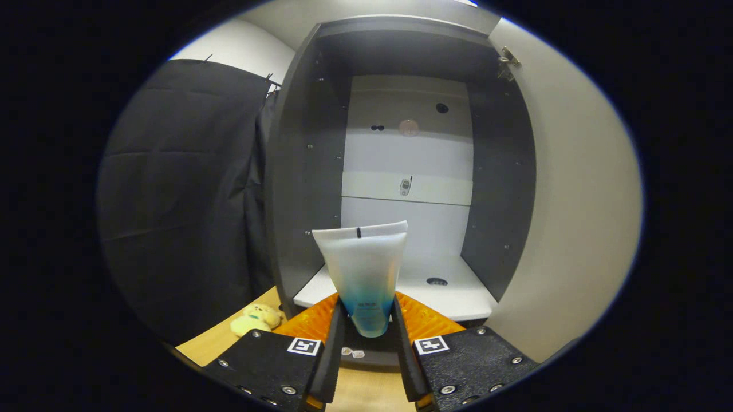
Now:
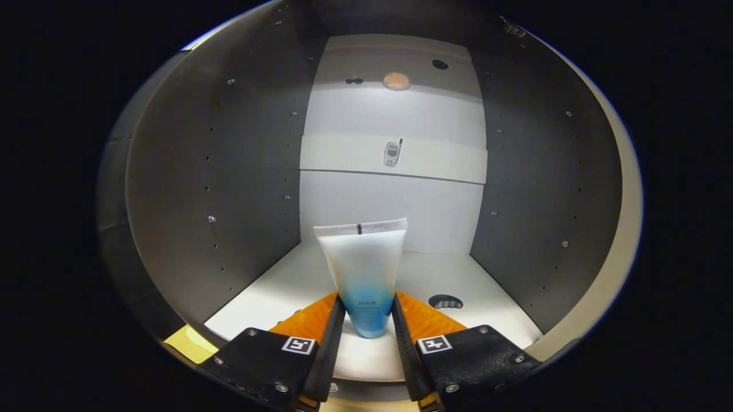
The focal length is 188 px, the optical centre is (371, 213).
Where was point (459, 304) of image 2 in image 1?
[445, 283]
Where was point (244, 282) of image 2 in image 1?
[312, 271]
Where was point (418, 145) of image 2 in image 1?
[423, 180]
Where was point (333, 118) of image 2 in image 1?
[364, 159]
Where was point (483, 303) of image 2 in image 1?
[462, 285]
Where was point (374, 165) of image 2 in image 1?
[393, 194]
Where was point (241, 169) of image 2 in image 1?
[315, 202]
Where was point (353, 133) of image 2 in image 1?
[379, 171]
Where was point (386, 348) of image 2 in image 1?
hidden
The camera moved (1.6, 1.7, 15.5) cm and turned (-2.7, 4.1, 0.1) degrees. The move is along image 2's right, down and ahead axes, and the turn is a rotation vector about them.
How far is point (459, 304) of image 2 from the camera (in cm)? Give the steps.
In image 1: (445, 283)
Lens distortion: too large to triangulate
Depth ≈ 18.2 cm
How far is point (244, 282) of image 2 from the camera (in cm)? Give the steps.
In image 1: (312, 271)
Lens distortion: too large to triangulate
Depth ≈ 17.4 cm
